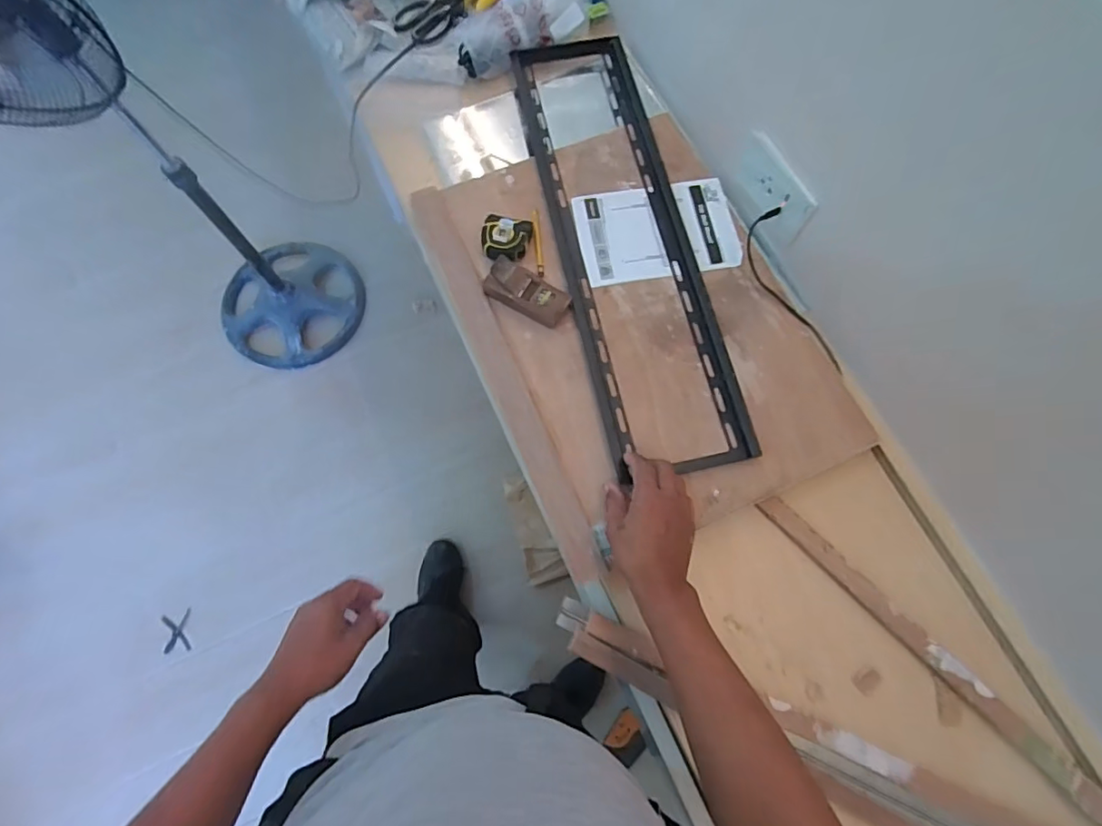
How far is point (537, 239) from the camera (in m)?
0.680
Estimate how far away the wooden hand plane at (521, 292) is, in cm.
65.2
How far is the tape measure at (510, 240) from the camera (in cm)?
67.8
